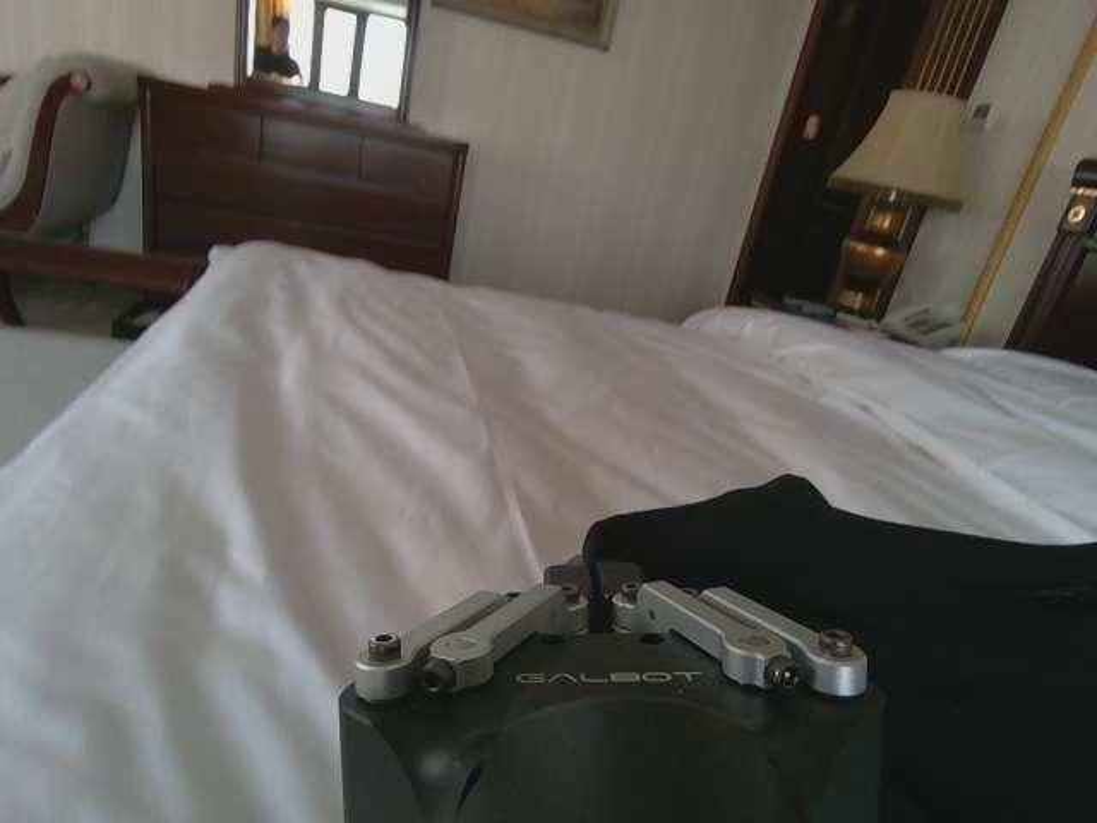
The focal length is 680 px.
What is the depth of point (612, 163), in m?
3.303
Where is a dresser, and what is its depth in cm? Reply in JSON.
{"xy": [245, 163], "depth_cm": 250.6}
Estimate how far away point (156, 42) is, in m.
2.687
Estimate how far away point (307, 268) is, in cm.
119.3
